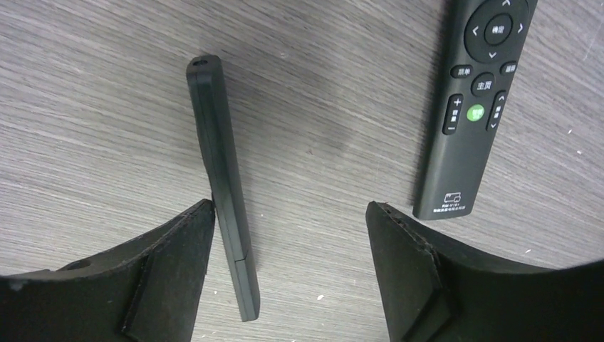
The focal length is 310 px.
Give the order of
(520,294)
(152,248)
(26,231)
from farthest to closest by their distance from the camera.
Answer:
1. (26,231)
2. (152,248)
3. (520,294)

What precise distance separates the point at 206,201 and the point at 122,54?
0.247ft

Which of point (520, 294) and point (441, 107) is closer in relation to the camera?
point (520, 294)

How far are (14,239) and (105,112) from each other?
0.340 ft

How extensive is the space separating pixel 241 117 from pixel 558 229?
0.257m

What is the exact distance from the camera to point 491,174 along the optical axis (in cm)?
20.1

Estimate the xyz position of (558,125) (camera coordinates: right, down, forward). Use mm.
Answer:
(158, -29, 187)

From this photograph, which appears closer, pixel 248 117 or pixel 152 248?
pixel 152 248

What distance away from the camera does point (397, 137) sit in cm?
17.7

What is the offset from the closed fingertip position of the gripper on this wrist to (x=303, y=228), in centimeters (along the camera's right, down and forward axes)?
(0.4, 1.9, 5.3)

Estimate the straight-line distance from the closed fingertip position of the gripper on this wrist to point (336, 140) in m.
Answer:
0.048

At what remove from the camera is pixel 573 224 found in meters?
0.238

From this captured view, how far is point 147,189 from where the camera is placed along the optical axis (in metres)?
0.172

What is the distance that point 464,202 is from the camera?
19.0cm

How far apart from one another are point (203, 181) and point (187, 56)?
0.068 m

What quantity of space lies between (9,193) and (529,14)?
0.273 meters

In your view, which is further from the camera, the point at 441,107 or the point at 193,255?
the point at 441,107

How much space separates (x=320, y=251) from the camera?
0.709ft

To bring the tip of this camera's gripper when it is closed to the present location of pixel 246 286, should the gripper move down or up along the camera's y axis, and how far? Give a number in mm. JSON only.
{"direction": "down", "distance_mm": 47}

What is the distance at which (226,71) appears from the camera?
0.146 metres

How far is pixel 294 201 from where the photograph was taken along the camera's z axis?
19.0 centimetres

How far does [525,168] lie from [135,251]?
0.747 ft

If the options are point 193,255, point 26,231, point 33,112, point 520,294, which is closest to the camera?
point 520,294

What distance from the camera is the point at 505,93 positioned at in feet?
0.507

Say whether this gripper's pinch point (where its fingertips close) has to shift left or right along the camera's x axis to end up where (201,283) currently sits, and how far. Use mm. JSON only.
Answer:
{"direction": "left", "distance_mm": 38}

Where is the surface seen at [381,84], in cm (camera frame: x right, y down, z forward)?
(4.1, -4.5, 15.9)

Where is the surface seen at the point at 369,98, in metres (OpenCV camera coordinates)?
(0.036, -0.039, 0.162)
